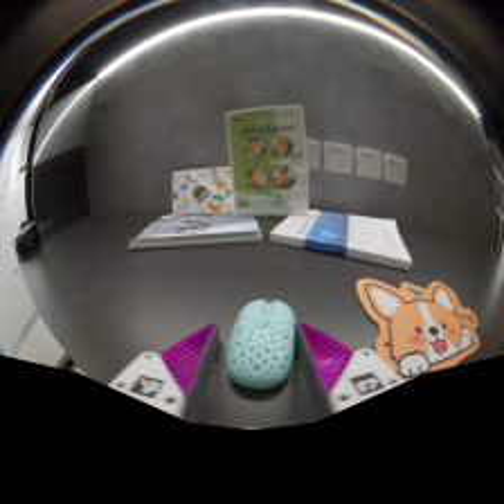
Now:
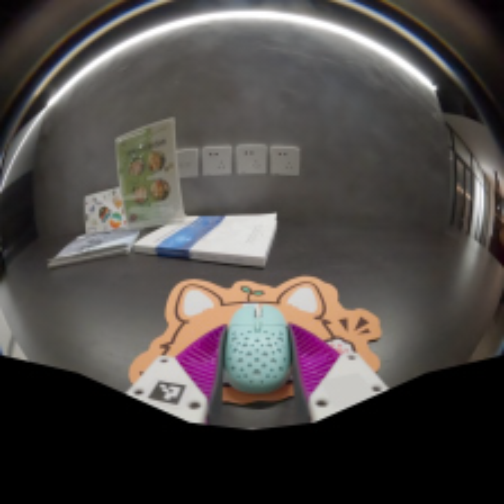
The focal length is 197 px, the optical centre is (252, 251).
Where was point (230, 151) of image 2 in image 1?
[351, 152]
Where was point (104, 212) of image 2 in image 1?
[201, 192]
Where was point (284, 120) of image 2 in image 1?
[395, 132]
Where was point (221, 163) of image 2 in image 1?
[343, 161]
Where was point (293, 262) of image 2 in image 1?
[422, 268]
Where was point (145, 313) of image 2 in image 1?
[344, 315]
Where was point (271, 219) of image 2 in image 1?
[392, 225]
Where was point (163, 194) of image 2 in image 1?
[287, 182]
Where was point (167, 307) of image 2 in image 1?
[365, 306]
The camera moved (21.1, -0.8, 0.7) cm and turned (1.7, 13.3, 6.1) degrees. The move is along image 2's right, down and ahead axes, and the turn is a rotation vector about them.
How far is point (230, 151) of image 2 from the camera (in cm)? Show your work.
In image 1: (351, 152)
Lens distortion: too large to triangulate
Depth ≈ 53.5 cm
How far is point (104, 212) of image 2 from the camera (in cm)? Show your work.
In image 1: (201, 192)
Lens distortion: too large to triangulate
Depth ≈ 54.0 cm
